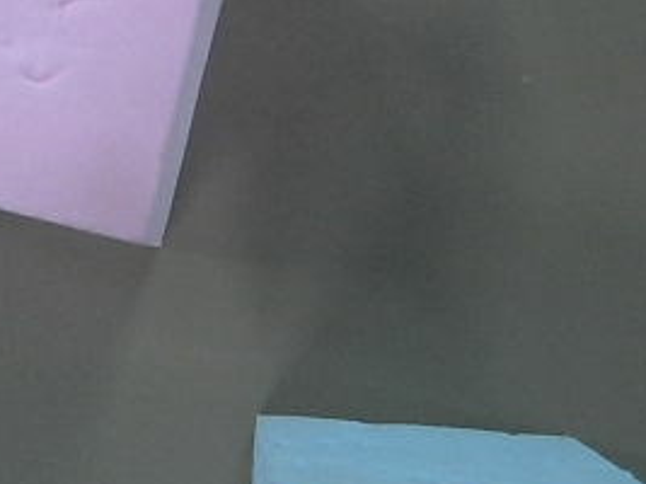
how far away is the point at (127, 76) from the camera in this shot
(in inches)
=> 6.3 in
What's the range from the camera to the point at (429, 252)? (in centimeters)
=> 22.2 cm
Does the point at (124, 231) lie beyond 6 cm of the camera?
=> yes
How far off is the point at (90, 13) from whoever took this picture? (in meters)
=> 0.159 m
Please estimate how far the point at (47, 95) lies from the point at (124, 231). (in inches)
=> 0.9 in
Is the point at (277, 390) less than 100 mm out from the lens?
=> no
